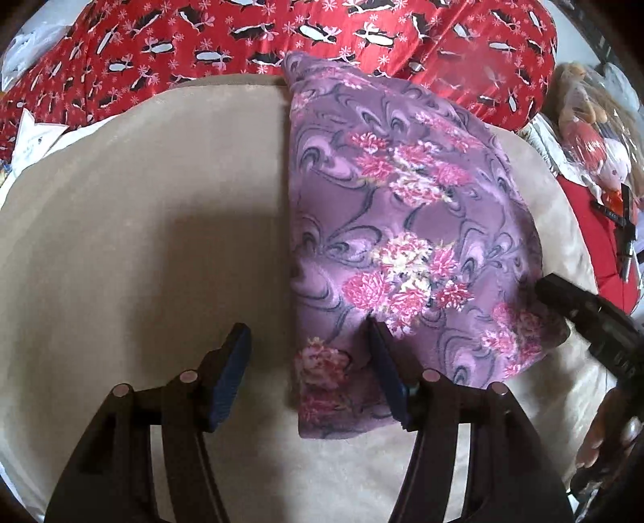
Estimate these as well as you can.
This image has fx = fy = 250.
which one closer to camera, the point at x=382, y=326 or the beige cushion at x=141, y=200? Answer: The point at x=382, y=326
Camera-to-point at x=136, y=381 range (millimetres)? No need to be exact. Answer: Approximately 106 mm
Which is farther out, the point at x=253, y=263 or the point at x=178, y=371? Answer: The point at x=253, y=263
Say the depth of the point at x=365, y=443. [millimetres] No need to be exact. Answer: Approximately 100 mm
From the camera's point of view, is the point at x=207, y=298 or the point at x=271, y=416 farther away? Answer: The point at x=207, y=298
